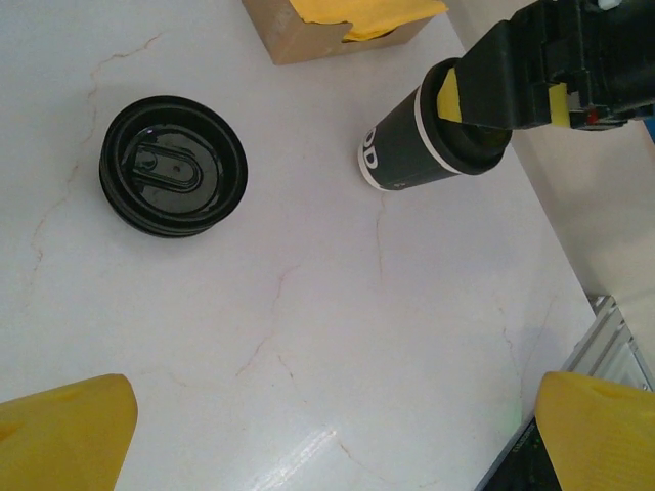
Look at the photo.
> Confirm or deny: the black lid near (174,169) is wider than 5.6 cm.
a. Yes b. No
a. Yes
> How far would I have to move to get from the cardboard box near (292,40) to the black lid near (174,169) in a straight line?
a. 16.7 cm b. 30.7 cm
a. 16.7 cm
